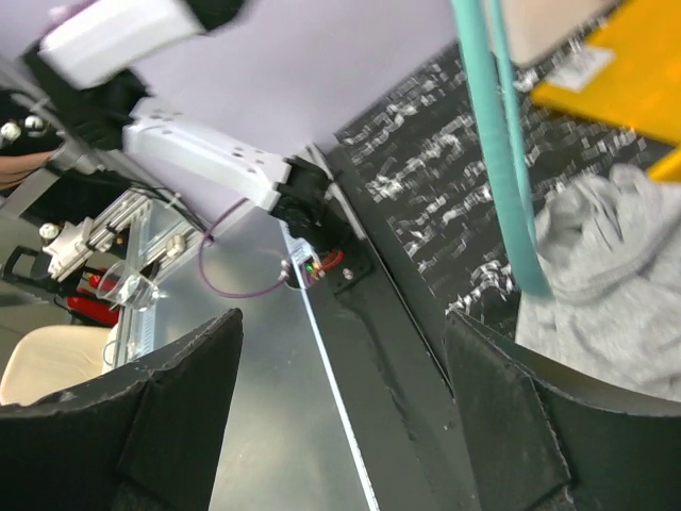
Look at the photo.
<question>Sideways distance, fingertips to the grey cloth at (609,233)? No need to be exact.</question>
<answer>Right: 0.23 metres</answer>
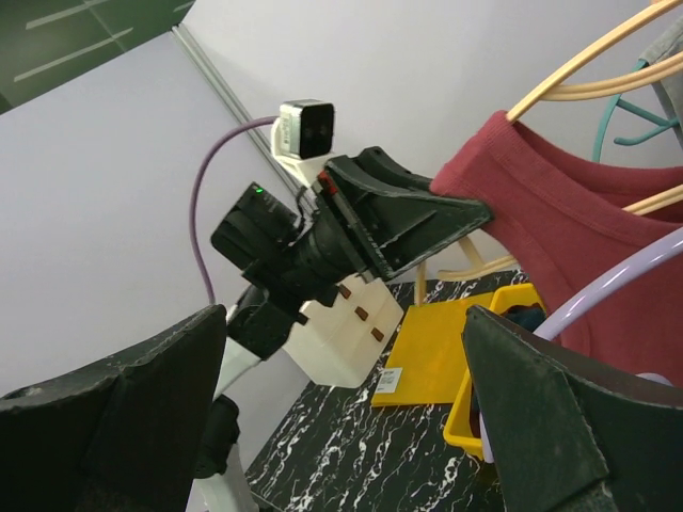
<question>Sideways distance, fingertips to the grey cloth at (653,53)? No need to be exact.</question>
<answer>Right: 0.27 metres</answer>
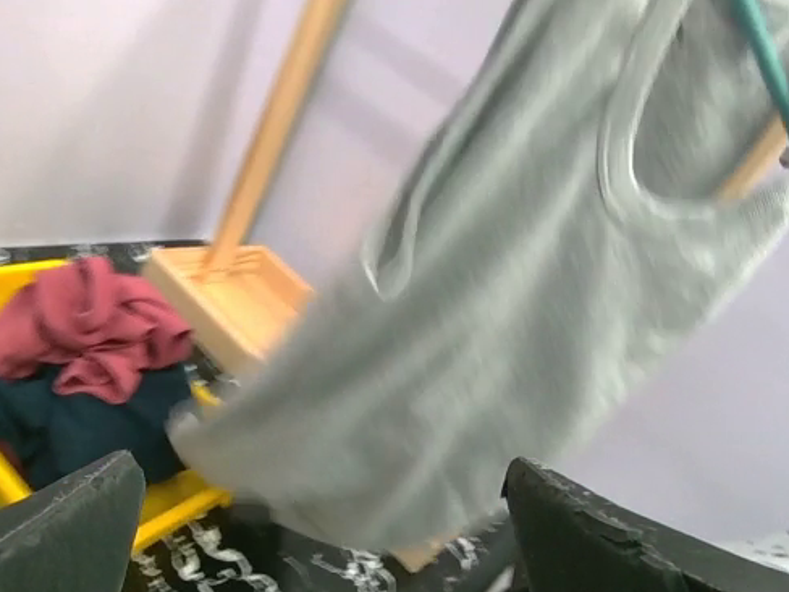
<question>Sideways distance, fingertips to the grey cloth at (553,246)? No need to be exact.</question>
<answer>Right: 0.12 metres</answer>
